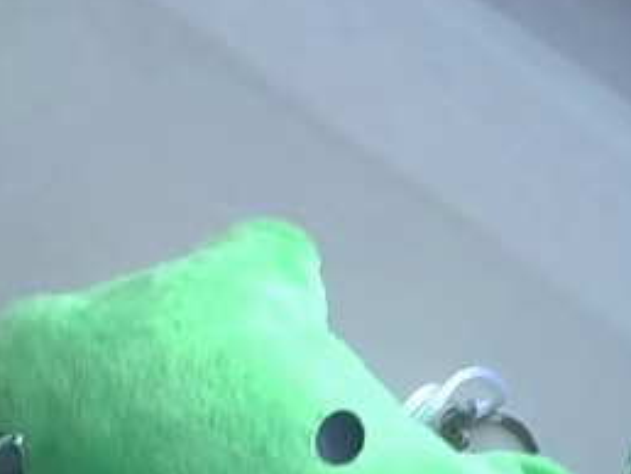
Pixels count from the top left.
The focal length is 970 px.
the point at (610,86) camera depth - 24.3 cm
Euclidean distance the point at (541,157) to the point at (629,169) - 2.2 cm
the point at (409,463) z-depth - 13.0 cm
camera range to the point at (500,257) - 20.7 cm
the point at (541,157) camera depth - 22.5 cm
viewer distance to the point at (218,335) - 12.6 cm
